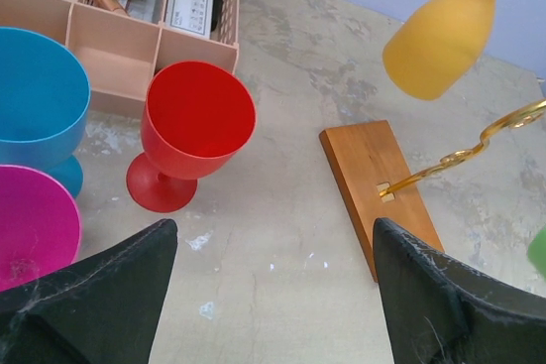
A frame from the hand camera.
Operator: How far would my fingertips travel in a straight line to get to the pink bowl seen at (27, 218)?
(A) 8 inches (B) 17 inches
Robot: (A)
Operator: How far would my fingertips travel in a straight line to get to the red goblet?
(A) 9 inches (B) 5 inches
Robot: (A)
